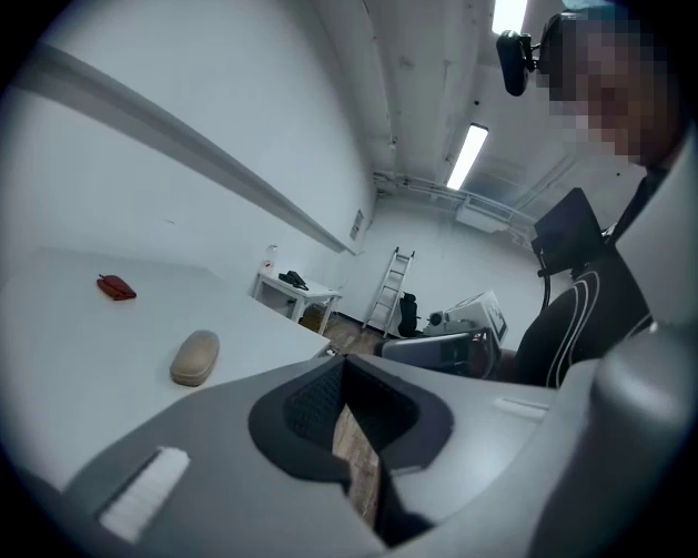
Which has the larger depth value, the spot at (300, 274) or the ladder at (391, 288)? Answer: It's the ladder at (391, 288).
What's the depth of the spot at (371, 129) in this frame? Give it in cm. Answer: 197.1 cm.
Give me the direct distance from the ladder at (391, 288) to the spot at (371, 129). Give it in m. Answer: Best guess: 3.003 m.
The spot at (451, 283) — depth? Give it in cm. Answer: It's roughly 345.2 cm from the lens.
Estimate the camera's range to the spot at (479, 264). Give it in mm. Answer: Depth: 3358 mm.
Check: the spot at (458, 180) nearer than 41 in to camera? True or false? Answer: False
